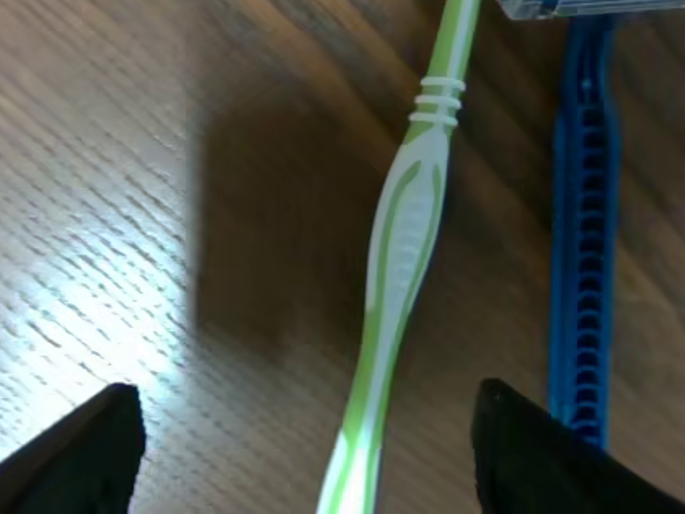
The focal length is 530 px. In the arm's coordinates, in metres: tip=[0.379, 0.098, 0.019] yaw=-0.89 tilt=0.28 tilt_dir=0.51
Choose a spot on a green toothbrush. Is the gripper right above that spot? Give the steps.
Green toothbrush: pixel (415, 185)
Spot straight below the gripper: (284, 340)
Gap right in the image ≈ 0.027 m
Gap up in the image ≈ 0.038 m
Image right, in the arm's axes = (cos(yaw), sin(yaw)) = (cos(-0.89), sin(-0.89)) = (0.629, -0.777)
Image up, in the arm's axes = (-sin(yaw), cos(yaw)) = (0.777, 0.629)
Move = gap right * image right + gap up * image up = 0.027 * (0.629, -0.777) + 0.038 * (0.777, 0.629) = (0.047, 0.003) m
Target = tip + move = (0.379, 0.098) + (0.047, 0.003) = (0.426, 0.101) m
Length of the move = sqrt(0.047^2 + 0.003^2) = 0.047 m
Lined up (within 0.02 m)? 0.047 >= 0.02, so no
